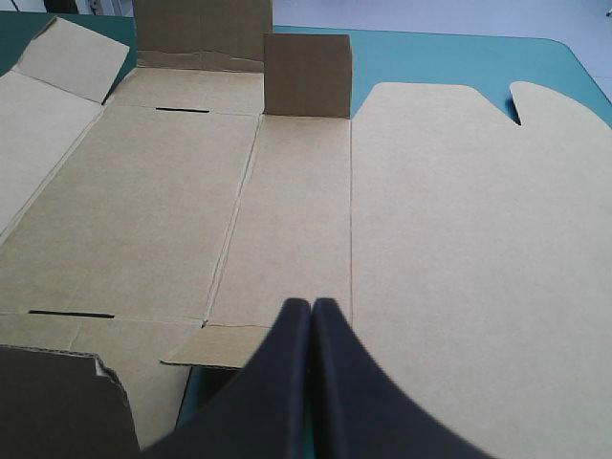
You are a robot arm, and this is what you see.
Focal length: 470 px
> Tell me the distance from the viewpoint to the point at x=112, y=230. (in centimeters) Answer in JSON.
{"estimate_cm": 38.0}
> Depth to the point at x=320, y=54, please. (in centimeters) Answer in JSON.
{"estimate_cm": 48.1}
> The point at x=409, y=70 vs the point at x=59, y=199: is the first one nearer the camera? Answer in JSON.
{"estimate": false}
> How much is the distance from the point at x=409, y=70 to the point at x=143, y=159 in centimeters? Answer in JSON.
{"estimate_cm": 35.6}
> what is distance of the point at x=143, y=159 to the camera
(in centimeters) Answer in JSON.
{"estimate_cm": 45.3}
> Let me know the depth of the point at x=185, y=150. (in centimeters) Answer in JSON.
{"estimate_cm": 46.7}
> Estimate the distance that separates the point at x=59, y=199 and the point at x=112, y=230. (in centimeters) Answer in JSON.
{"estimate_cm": 6.5}
